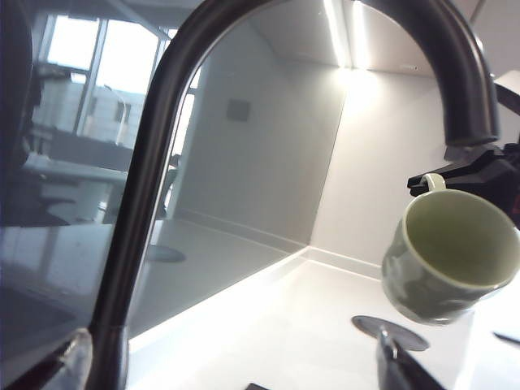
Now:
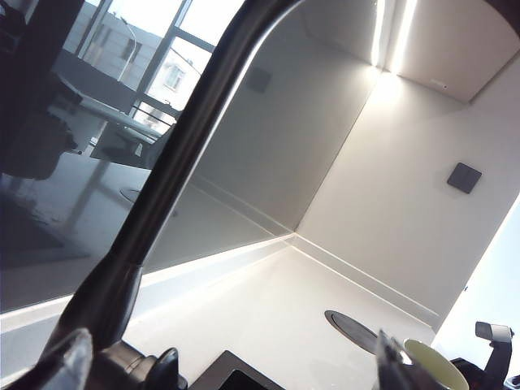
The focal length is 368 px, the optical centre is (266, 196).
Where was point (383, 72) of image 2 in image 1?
[354, 70]
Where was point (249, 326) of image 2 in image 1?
[275, 351]
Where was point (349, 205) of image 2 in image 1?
[355, 205]
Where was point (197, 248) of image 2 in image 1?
[207, 286]
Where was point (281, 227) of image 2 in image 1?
[293, 243]
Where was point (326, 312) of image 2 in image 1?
[353, 319]
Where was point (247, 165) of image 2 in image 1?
[236, 193]
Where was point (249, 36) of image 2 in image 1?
[175, 80]
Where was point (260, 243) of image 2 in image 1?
[274, 265]
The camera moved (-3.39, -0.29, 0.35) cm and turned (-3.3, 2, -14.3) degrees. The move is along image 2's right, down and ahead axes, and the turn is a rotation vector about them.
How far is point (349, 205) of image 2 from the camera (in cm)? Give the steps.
In image 1: (355, 205)
Lens distortion: small
Corrected for the turn = (355, 205) rotated by (3.3, -2, 14.3) degrees = (339, 204)
Parallax in x = 339 - 349 = -10 px
Pixels from centre = 339 - 266 = 73 px
Depth = (focal length * move right - pixels from centre * move ahead) / parallax = (368 * (-3.39) - 73 * 0.35) / (-10) = (-1247.52 - 25.55) / (-10) = -1273.07 / (-10) = 127.3 cm
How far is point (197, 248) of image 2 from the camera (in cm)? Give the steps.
In image 1: (207, 286)
Lens distortion: small
Corrected for the turn = (207, 286) rotated by (3.3, -2, 14.3) degrees = (177, 246)
Parallax in x = 177 - 197 = -20 px
Pixels from centre = 177 - 266 = -89 px
Depth = (focal length * move right - pixels from centre * move ahead) / parallax = (368 * (-3.39) - (-89) * 0.35) / (-20) = (-1247.52 - (-31.15)) / (-20) = -1216.37 / (-20) = 60.8 cm
